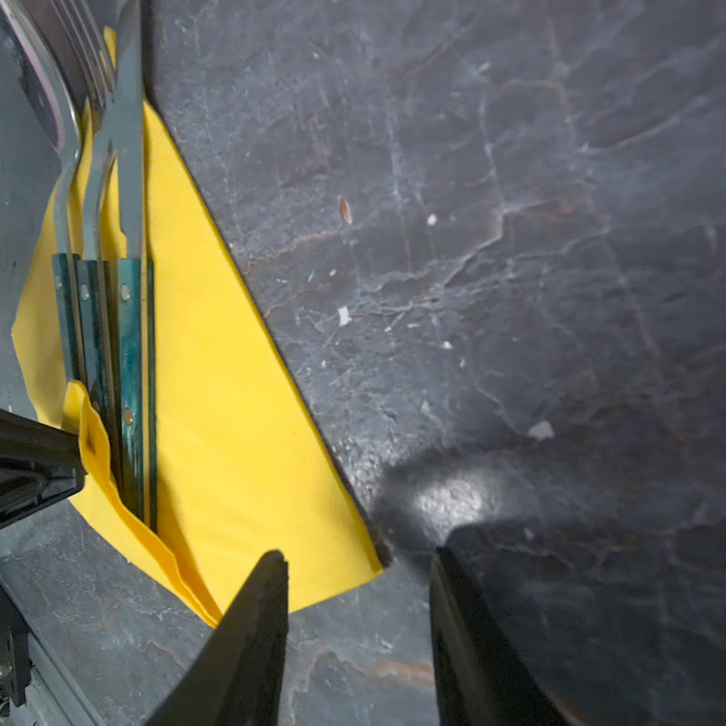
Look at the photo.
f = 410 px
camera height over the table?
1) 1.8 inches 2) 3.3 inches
2
